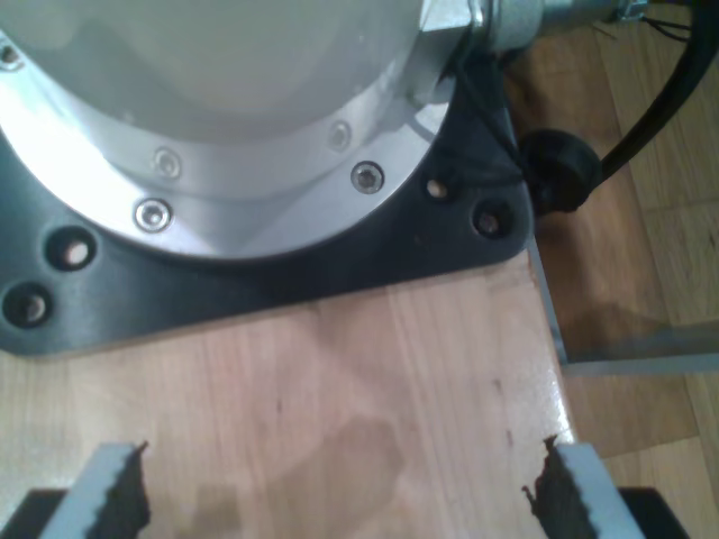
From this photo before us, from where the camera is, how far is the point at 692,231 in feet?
3.546

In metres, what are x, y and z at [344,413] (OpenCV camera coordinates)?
(-0.004, 0.036, 0.180)

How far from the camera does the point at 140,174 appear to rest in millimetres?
121

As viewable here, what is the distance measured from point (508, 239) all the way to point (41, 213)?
12.0cm

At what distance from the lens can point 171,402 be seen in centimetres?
17.5

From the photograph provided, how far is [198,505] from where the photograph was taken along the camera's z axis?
172 millimetres

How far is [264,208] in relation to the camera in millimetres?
142

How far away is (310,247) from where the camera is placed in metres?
0.168

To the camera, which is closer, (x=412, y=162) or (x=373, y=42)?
(x=373, y=42)

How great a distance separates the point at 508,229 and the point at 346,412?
0.216 feet

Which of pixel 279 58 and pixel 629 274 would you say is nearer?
pixel 279 58

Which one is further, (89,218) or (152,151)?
(89,218)

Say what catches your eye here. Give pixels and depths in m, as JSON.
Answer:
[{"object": "wooden table", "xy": [371, 371], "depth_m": 0.182}]

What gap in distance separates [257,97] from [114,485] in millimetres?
67

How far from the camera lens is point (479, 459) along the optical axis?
18.2 centimetres

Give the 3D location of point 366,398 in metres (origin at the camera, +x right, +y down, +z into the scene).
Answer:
(0.002, 0.033, 0.181)

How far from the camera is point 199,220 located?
5.89 inches

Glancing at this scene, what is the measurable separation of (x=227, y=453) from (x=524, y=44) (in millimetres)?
122
